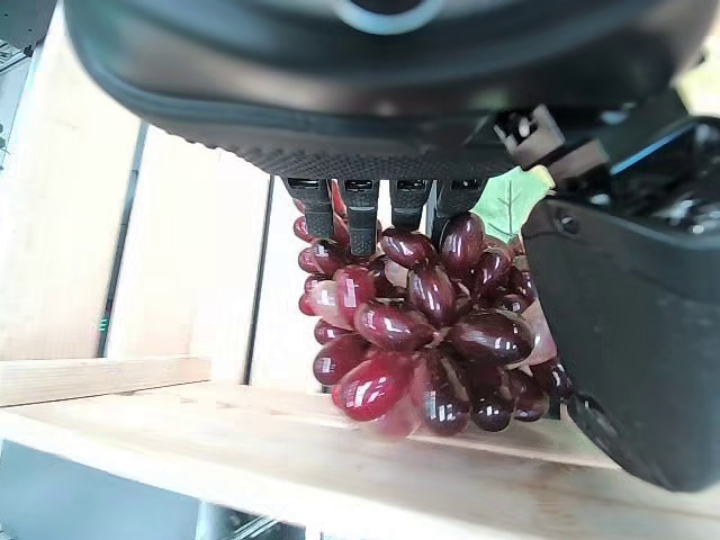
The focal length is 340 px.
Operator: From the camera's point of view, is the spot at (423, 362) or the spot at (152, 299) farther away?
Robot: The spot at (152, 299).
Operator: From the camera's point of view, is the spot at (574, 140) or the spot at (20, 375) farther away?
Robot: The spot at (20, 375).
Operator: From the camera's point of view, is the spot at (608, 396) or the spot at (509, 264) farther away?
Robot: The spot at (509, 264).
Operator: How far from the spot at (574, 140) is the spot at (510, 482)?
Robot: About 7.5 centimeters.
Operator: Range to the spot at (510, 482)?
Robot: About 8.1 centimeters.
